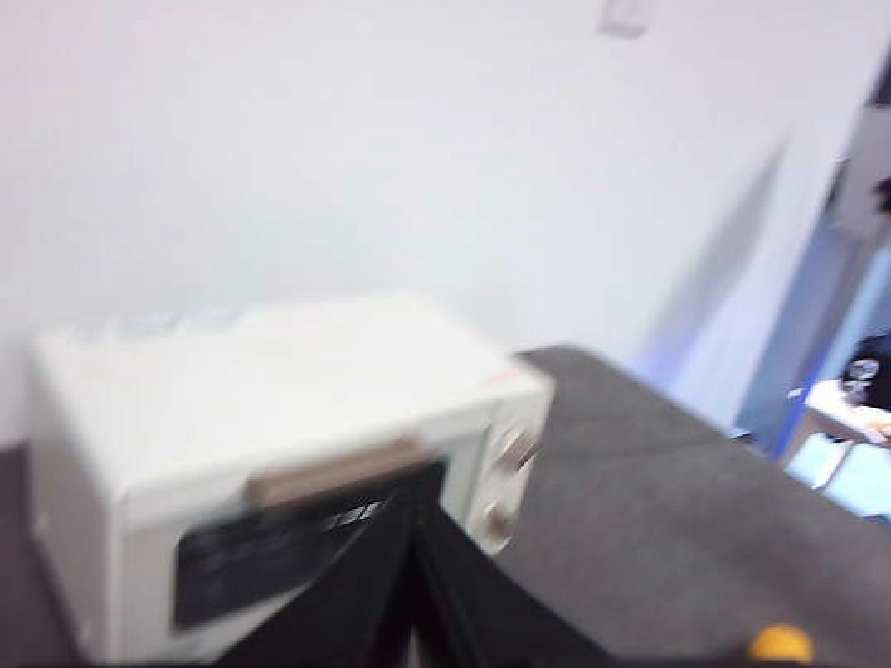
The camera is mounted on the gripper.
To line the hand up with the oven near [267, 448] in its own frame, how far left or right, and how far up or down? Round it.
The gripper should go 9 cm left and 15 cm down.
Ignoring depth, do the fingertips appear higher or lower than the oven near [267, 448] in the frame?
The fingertips are lower in the frame.
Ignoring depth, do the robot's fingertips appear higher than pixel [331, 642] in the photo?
Yes.
